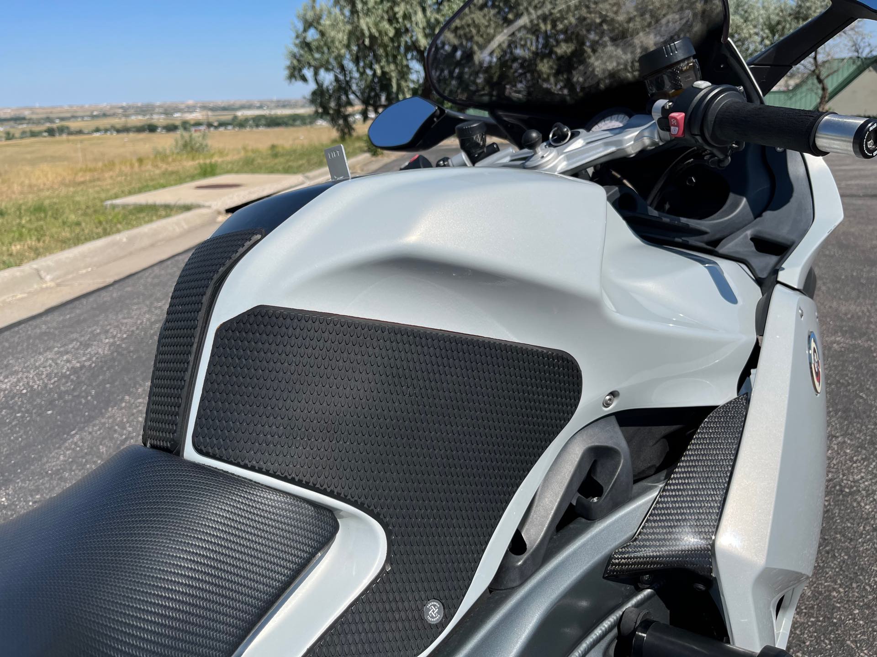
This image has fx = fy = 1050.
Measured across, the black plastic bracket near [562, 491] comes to 67 millimeters.
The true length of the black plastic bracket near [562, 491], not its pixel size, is 197 millimeters.
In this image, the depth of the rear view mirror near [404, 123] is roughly 1468 millimeters.
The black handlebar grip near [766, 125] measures 37 millimeters across.
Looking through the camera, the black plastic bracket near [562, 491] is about 1003 millimeters away.
